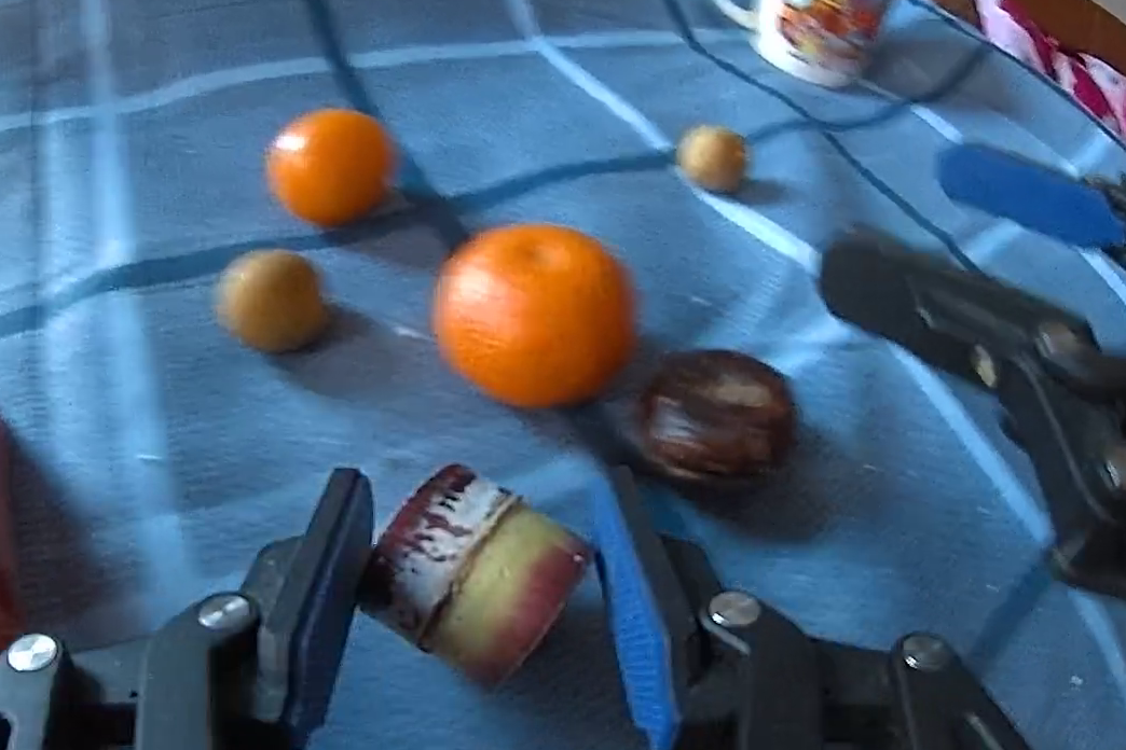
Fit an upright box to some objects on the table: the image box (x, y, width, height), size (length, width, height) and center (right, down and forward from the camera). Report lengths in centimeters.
1. brown chestnut: [640, 349, 156, 131], [3.5, 3.0, 2.2], [3.4, 1.3, 15.3] cm
2. round brown longan: [216, 250, 114, 103], [2.8, 1.8, 2.0], [-7.3, -1.6, 15.4] cm

